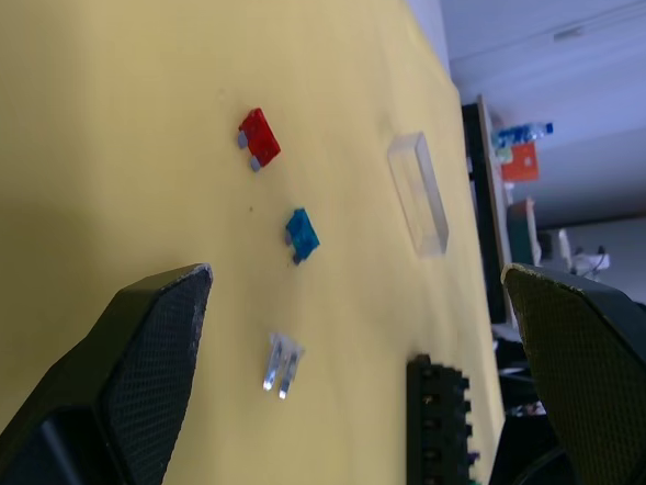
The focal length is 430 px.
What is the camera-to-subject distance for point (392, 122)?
32.3 centimetres

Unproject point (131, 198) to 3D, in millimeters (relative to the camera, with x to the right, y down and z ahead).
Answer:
(-45, -10, 100)

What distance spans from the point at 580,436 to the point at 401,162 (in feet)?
0.842

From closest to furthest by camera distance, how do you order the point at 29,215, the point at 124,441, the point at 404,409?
the point at 124,441
the point at 29,215
the point at 404,409

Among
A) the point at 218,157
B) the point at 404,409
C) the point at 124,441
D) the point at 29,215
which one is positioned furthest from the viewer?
the point at 404,409

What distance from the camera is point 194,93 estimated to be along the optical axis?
0.418ft

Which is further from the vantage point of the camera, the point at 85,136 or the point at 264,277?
the point at 264,277

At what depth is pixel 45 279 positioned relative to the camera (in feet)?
0.265

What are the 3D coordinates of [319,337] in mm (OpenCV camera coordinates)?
(-1, 38, 173)

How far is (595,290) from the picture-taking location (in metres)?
0.073

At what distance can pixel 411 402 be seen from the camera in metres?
0.263

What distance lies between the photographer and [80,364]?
5.9cm

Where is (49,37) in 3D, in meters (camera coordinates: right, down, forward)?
(-0.058, -0.043, 0.089)

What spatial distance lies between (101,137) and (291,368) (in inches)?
3.72

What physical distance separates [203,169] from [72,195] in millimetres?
43

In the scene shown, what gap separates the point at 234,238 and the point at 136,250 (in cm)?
3.8

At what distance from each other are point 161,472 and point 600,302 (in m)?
0.078

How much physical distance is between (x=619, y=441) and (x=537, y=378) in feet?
0.071

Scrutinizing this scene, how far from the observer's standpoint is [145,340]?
6.5cm

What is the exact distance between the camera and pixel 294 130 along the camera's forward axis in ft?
0.596

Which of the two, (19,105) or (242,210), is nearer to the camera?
(19,105)

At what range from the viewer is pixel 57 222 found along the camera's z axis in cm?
8.4

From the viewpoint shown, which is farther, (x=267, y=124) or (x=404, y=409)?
(x=404, y=409)
